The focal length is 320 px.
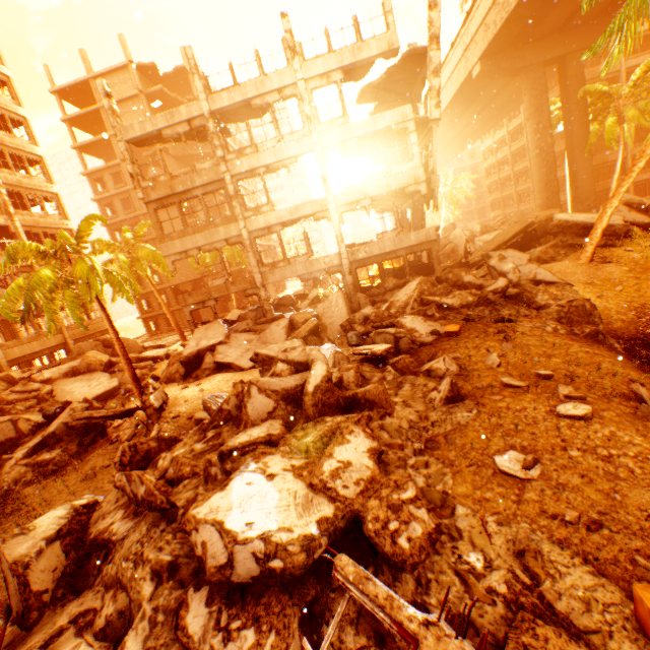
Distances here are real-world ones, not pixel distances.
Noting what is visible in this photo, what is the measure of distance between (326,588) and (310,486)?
3.82ft

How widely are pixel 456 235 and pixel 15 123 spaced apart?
125 ft

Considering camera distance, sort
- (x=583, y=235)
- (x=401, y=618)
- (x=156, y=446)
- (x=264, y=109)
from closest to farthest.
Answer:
(x=401, y=618)
(x=156, y=446)
(x=583, y=235)
(x=264, y=109)

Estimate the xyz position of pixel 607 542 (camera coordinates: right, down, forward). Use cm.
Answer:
(310, 239, 356)

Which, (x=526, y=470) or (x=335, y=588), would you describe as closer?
(x=335, y=588)

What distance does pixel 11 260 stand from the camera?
12281mm

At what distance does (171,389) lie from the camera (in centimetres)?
1589

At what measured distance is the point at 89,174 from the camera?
4003 centimetres

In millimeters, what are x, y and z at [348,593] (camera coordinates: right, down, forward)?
(232, 2612, 3160)

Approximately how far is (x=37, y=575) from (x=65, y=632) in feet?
2.86

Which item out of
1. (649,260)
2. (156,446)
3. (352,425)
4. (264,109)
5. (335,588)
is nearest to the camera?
(335,588)

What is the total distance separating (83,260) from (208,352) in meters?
6.44

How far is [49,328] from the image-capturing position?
14156mm

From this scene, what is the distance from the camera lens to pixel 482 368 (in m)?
7.66

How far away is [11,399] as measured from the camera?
641 inches

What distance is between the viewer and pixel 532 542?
3.74 m

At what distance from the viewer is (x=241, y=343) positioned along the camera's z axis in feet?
54.9

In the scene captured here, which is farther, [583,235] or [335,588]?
[583,235]

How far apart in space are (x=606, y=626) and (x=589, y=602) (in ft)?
0.62

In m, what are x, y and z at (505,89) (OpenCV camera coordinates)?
(18.96, -24.73, 34.19)

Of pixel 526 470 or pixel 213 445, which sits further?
pixel 213 445

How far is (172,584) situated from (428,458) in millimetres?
4105

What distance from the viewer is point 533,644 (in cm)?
277
